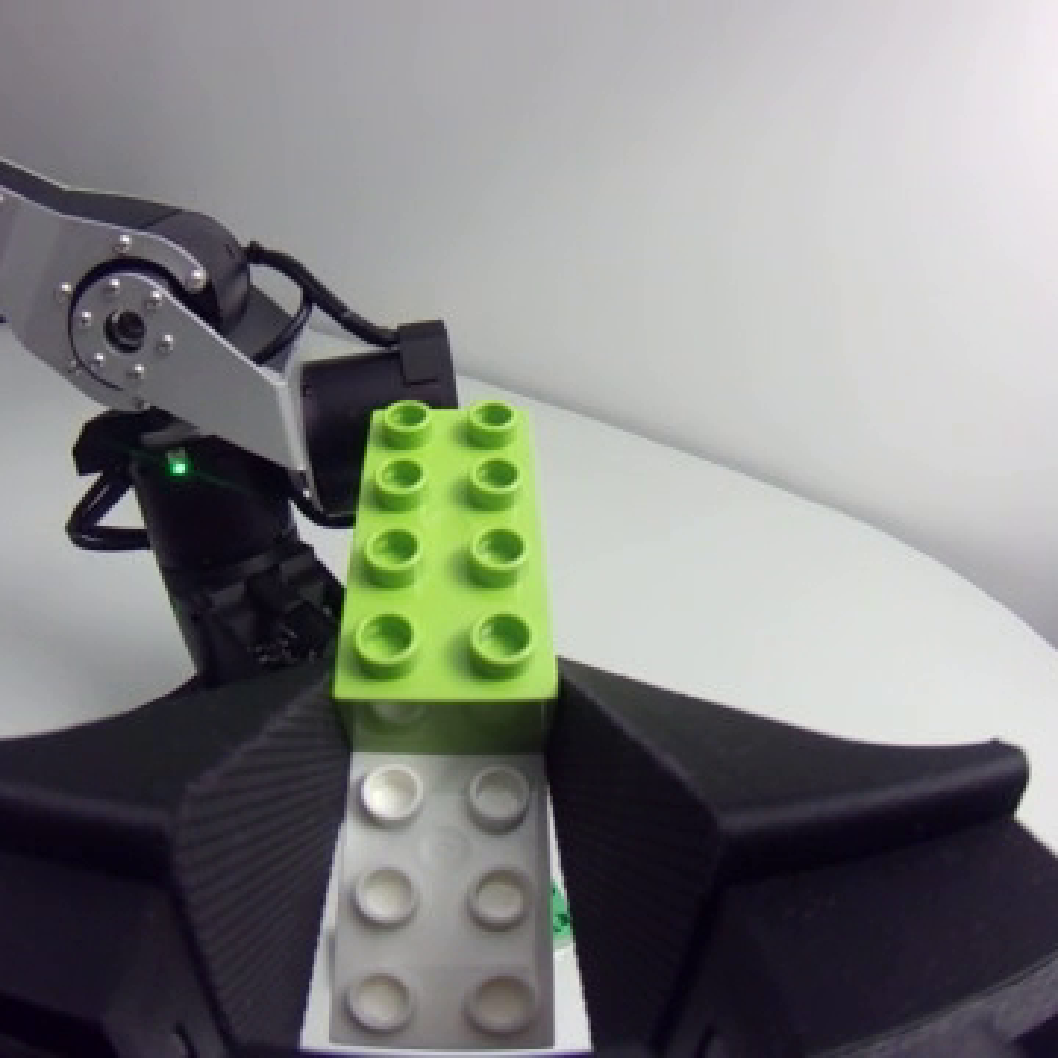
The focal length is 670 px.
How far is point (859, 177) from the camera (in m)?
0.55
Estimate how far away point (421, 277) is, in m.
0.86
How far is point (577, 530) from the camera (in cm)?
57.8
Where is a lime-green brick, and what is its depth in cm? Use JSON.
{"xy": [445, 680], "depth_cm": 9.6}
